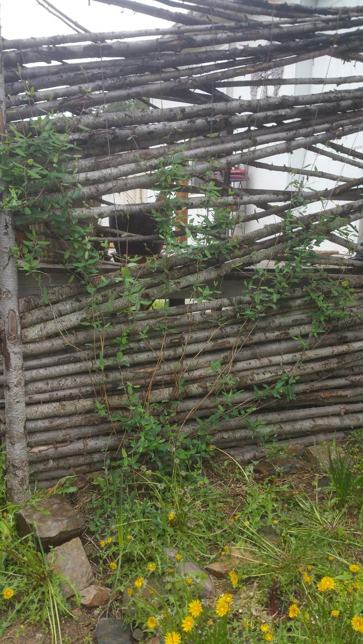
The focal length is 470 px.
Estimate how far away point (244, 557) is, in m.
2.283
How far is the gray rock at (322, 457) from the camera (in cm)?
299.8
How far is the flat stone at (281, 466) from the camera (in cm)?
297.9
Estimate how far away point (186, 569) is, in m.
2.094
